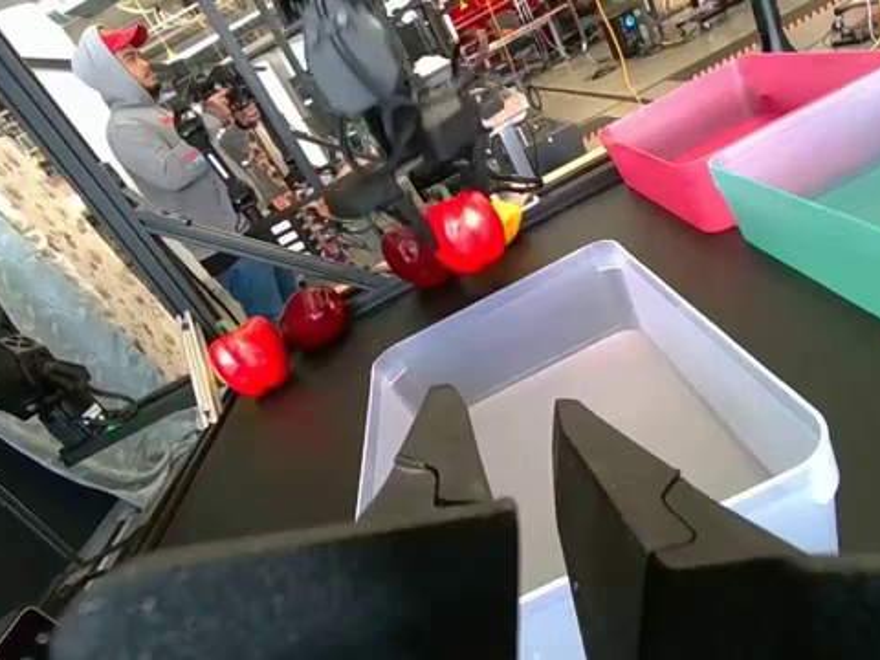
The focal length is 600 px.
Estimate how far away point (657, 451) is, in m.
0.329
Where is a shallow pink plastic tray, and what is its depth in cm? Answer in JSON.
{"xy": [732, 107], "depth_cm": 74.2}
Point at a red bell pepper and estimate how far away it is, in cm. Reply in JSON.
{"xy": [246, 354], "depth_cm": 69.5}
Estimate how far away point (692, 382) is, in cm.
36.3
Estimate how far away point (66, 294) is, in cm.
338.7
